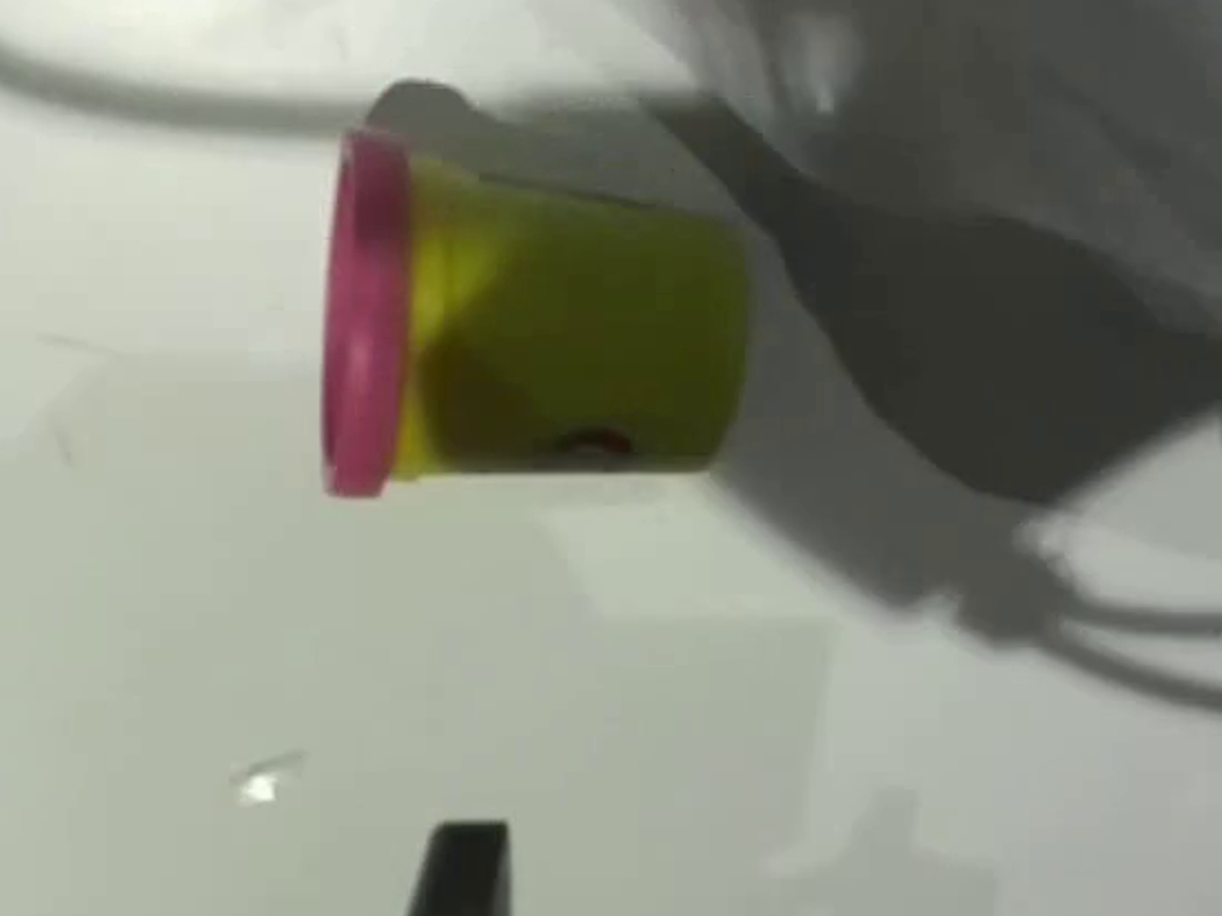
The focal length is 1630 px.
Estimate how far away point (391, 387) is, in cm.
21.1
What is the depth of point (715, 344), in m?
0.229
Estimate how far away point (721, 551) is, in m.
0.287
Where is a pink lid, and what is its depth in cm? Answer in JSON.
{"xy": [367, 300], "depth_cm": 20.5}
